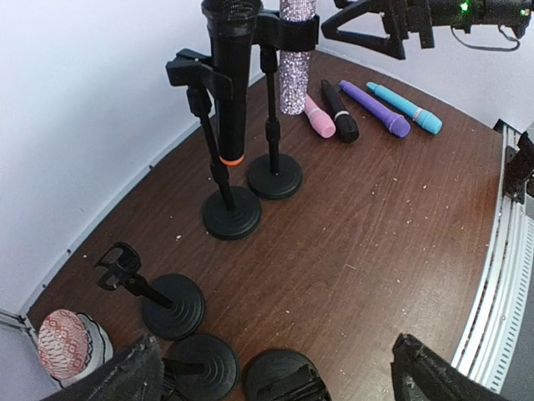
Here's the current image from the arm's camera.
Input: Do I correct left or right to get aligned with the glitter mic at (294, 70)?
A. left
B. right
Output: B.
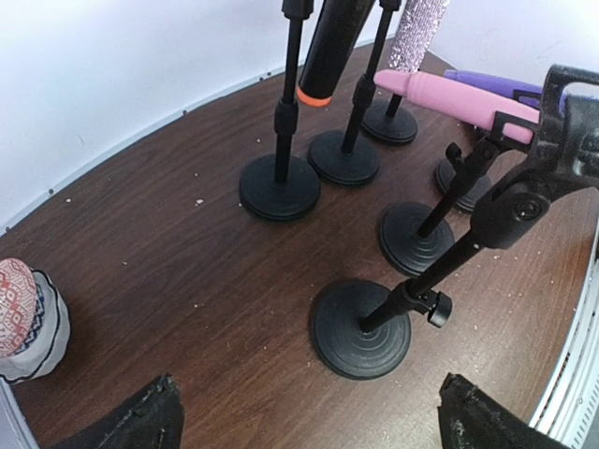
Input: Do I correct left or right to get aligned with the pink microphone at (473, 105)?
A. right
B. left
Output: A.
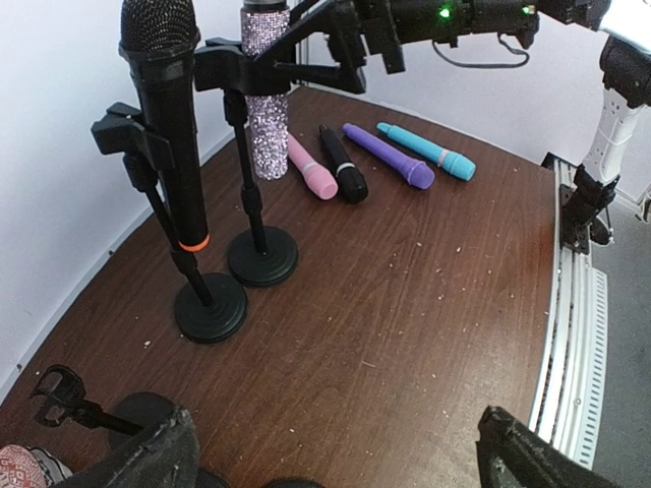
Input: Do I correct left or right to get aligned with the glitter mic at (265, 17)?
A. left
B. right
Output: A.
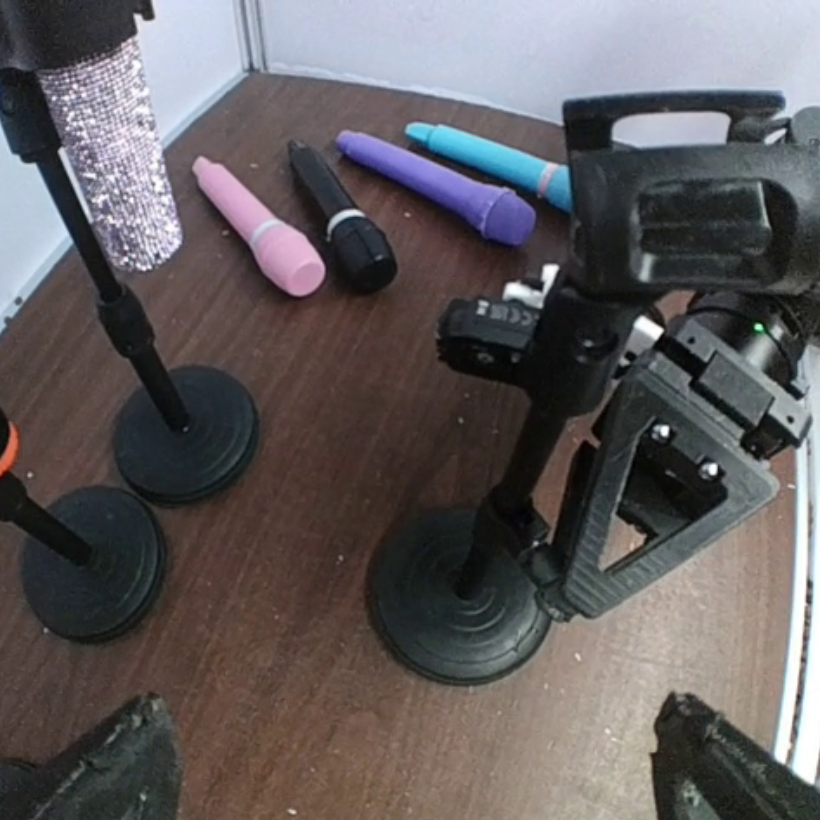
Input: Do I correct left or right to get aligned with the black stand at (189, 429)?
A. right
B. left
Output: B.
